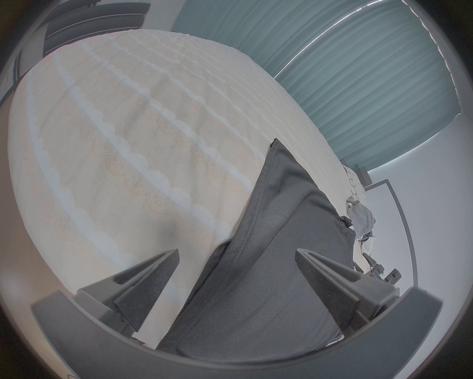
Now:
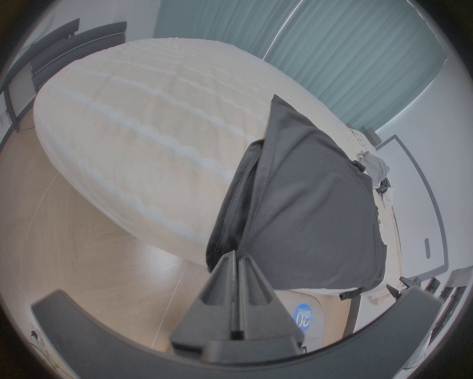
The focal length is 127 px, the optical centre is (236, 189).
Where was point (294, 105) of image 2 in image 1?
[295, 147]
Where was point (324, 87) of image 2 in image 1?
[327, 120]
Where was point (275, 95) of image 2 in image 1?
[276, 140]
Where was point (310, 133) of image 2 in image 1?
[306, 197]
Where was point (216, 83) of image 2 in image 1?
[203, 115]
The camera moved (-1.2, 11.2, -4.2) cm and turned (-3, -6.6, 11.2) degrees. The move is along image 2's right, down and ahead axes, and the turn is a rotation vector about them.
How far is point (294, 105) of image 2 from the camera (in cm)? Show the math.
In image 1: (295, 147)
Lens distortion: too large to triangulate
Estimated depth ≈ 38.4 cm
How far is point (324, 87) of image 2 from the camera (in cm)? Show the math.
In image 1: (327, 120)
Lens distortion: too large to triangulate
Estimated depth ≈ 105.6 cm
